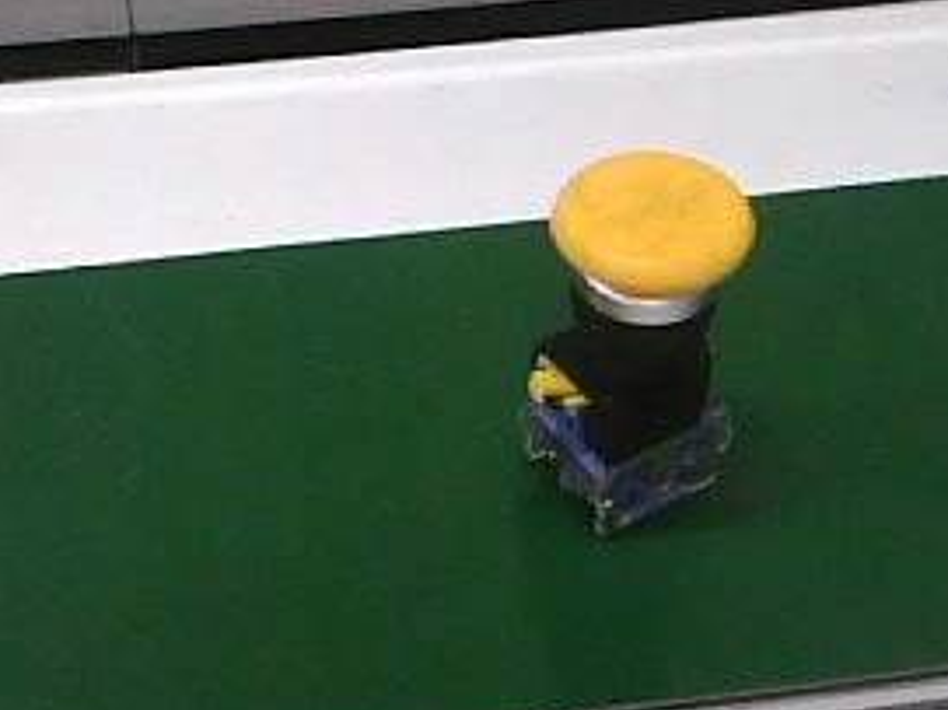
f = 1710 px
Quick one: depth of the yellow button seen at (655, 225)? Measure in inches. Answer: approximately 12.6 inches
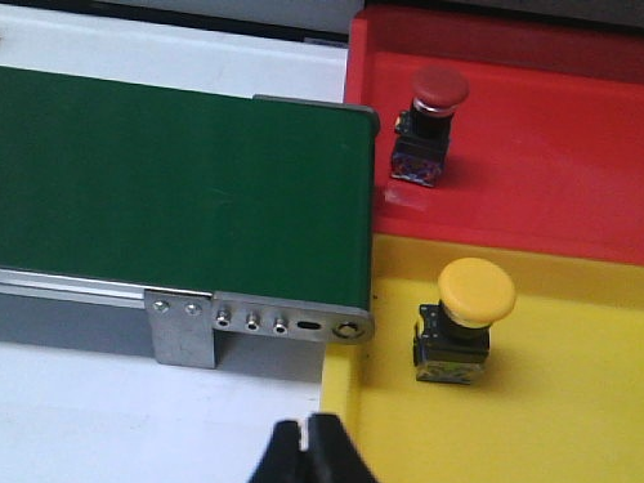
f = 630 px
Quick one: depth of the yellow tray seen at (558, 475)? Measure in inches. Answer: approximately 13.2 inches
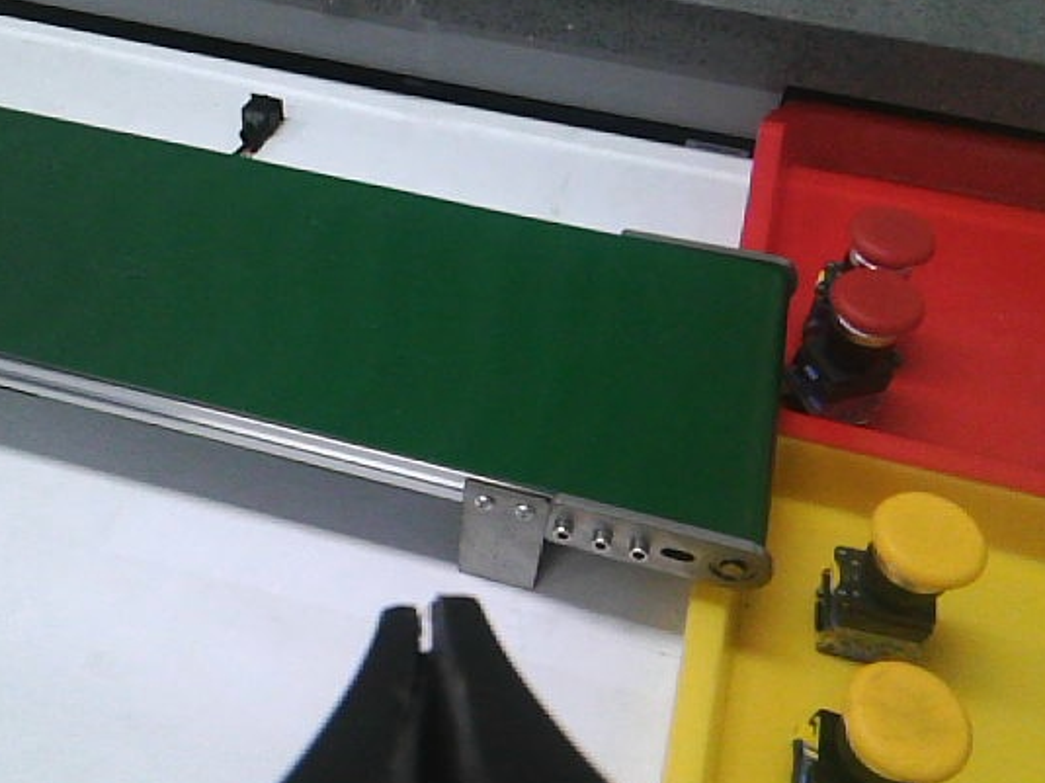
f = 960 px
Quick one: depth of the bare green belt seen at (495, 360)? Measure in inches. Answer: approximately 15.6 inches
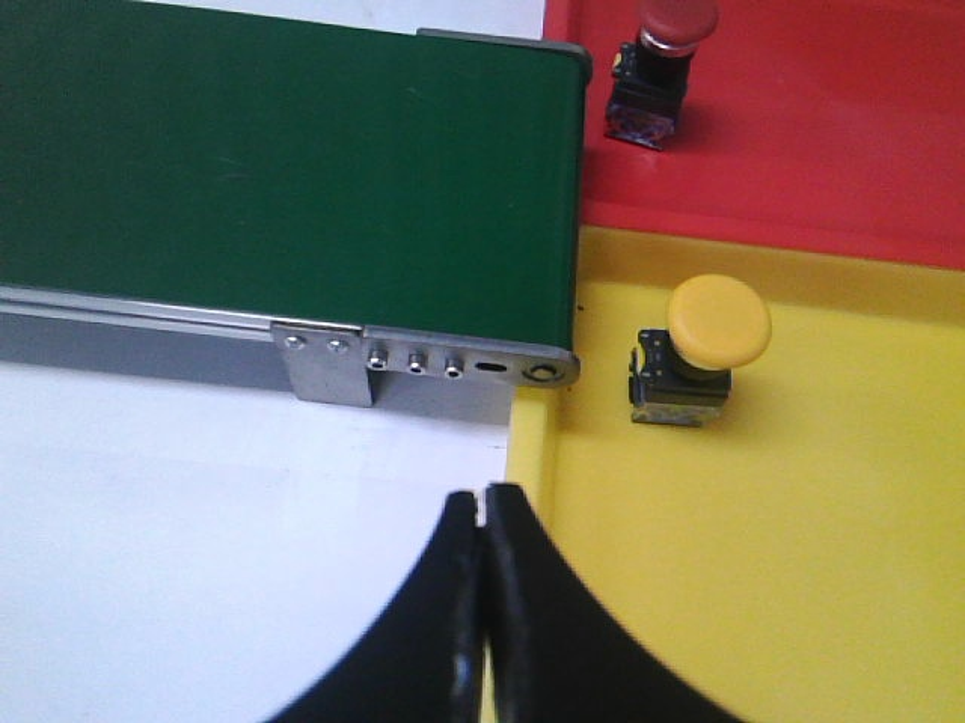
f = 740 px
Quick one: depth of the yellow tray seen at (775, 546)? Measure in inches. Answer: approximately 12.1 inches
